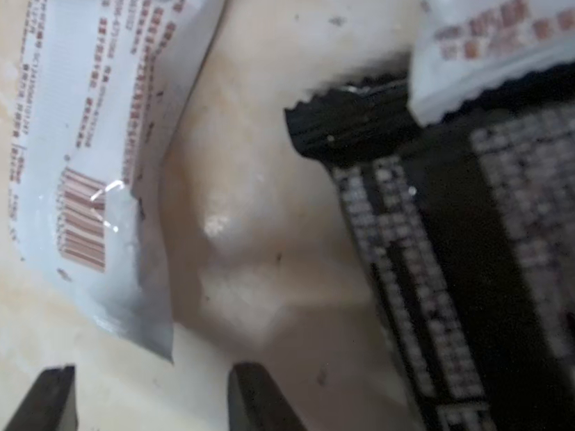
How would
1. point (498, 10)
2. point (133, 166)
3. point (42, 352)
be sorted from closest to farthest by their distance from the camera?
1. point (498, 10)
2. point (133, 166)
3. point (42, 352)

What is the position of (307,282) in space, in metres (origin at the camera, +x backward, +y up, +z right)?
(-0.108, -0.013, 0.003)

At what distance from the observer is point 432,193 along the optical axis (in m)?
0.085

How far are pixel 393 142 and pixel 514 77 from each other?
0.019m

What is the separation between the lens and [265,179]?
0.104 meters

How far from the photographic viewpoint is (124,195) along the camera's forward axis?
0.093m

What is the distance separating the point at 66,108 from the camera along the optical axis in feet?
0.297

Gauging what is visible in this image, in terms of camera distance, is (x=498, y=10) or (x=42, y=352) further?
(x=42, y=352)

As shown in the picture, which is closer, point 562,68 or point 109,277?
point 562,68

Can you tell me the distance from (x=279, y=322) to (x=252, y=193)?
0.028 metres

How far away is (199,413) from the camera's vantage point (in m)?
0.124

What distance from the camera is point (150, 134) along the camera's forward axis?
0.307 feet

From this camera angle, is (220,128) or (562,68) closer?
(562,68)

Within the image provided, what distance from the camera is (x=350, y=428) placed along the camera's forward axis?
0.375ft

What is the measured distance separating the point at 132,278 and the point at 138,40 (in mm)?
47

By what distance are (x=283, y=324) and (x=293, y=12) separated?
6.3 cm

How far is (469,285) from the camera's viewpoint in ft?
0.286

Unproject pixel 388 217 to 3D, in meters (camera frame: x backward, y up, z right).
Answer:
(-0.088, 0.000, 0.015)

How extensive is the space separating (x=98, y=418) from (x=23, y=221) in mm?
62

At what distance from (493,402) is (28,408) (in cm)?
7.5

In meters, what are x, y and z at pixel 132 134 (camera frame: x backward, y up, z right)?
(-0.090, 0.015, -0.031)

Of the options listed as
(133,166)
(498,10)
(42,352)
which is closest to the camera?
(498,10)

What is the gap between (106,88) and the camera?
88 mm
